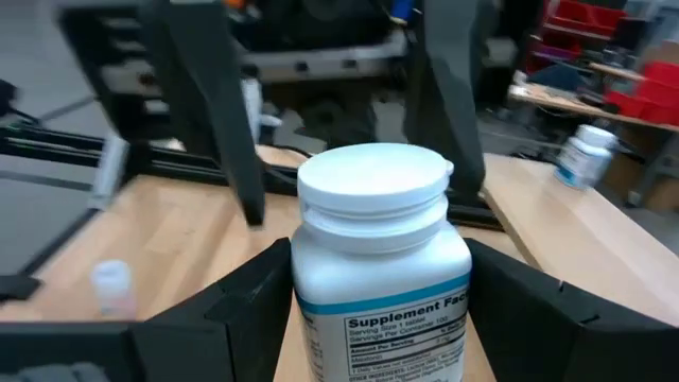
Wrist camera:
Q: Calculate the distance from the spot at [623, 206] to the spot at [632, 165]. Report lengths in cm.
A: ~36.6 cm
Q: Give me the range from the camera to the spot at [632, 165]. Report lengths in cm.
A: ~288.1 cm
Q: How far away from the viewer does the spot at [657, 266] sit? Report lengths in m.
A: ~0.356 m
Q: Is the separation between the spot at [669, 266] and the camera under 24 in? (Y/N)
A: Y
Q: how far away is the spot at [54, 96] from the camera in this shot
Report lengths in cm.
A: ~264.8 cm
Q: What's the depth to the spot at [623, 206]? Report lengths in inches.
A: ~112.7 in
